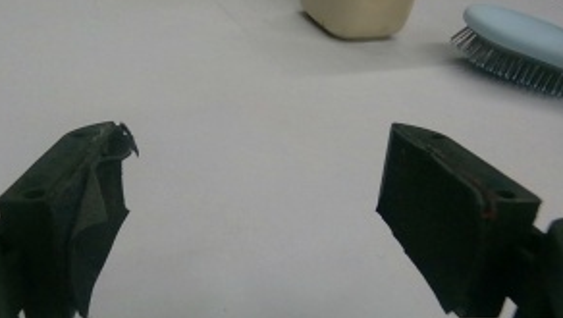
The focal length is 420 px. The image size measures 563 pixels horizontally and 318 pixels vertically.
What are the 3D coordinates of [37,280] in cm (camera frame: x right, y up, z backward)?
(-4.6, -2.3, -7.3)

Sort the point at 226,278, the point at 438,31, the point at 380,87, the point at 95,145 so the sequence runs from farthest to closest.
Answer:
the point at 438,31 → the point at 380,87 → the point at 226,278 → the point at 95,145

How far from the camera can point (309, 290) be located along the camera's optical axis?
16.7 cm

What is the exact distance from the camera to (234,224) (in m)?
0.184

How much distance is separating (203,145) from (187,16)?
177 millimetres

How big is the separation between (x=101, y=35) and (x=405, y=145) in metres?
0.267

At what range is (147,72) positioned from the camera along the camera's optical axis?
0.270m

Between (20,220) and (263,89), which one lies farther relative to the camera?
(263,89)

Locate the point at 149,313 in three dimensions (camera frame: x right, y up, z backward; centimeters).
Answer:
(-4.7, -5.5, -14.3)

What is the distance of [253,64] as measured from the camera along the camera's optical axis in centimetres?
30.8

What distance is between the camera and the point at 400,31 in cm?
42.3

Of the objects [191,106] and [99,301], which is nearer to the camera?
[99,301]

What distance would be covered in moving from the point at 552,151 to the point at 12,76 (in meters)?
0.349

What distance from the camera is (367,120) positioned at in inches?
11.02

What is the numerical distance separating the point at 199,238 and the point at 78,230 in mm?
97

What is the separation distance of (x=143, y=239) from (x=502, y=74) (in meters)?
0.320

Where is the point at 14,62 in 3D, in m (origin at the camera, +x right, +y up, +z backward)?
(-0.167, 0.061, -0.246)

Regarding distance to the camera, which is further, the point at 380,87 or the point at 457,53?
the point at 457,53

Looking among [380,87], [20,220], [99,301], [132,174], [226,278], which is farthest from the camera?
[380,87]

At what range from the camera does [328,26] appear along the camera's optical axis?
0.368 metres

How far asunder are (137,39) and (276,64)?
0.105 meters

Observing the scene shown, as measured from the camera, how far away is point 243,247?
0.176 metres

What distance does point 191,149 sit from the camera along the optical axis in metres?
0.218
